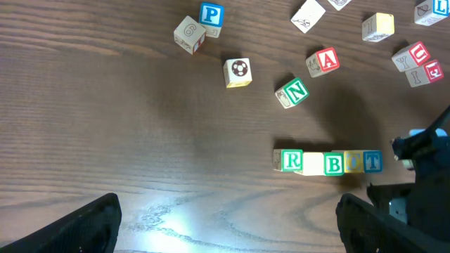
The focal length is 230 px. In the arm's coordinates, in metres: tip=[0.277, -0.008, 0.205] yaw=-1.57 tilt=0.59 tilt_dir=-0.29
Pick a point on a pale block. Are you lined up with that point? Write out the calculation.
Pale block: at (313, 163)
Where the gripper would land: (195, 168)
Error right in the picture: about 0.152 m
Error up in the picture: about 0.008 m
Picture right, in the arm's axes = (cos(yaw), sin(yaw)) = (cos(-1.57), sin(-1.57)) = (0.001, -1.000)
Picture up, in the arm's axes = (-sin(yaw), cos(yaw)) = (1.000, 0.001)
Move = error right * picture right + error up * picture up = 0.152 * (0.001, -1.000) + 0.008 * (1.000, 0.001) = (0.008, -0.152) m
New position = tip + move = (0.277, -0.008) + (0.008, -0.152) = (0.285, -0.160) m
Length of the move = sqrt(0.008^2 + (-0.152)^2) = 0.152 m
Lined up (within 0.02 m)? 0.152 >= 0.02, so no
